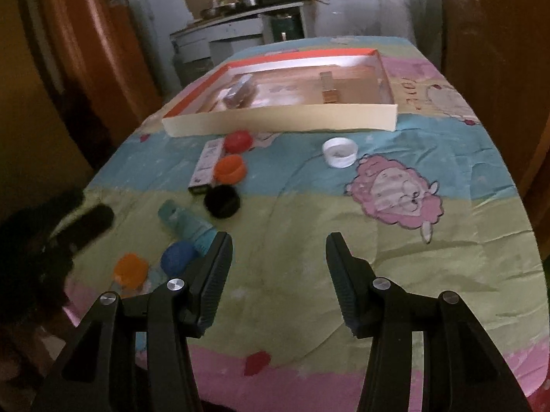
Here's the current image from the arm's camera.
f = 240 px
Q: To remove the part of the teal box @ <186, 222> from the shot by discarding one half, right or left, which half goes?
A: left
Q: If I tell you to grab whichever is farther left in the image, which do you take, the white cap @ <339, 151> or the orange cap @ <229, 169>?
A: the orange cap
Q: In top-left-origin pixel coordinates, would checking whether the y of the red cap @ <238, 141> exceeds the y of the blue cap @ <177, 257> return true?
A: no
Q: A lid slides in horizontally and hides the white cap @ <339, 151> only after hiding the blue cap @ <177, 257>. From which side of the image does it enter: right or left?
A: left
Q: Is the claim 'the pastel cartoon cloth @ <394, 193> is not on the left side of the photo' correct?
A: yes
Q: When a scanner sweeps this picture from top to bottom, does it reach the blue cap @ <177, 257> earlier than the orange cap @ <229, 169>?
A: no
